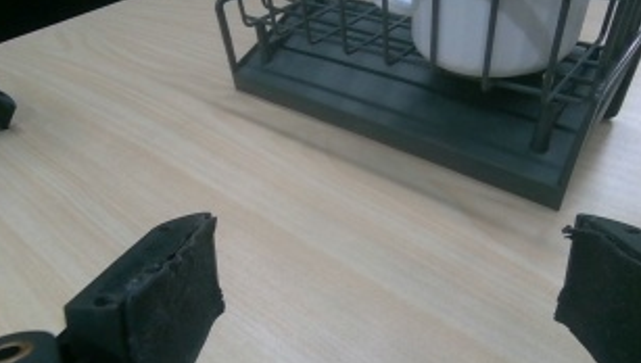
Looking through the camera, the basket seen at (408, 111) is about 25 centimetres away.
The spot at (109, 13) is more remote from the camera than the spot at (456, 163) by 26 centimetres.
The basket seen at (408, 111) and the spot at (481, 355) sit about 14 centimetres from each other.
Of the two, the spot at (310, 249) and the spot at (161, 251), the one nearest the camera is the spot at (161, 251).
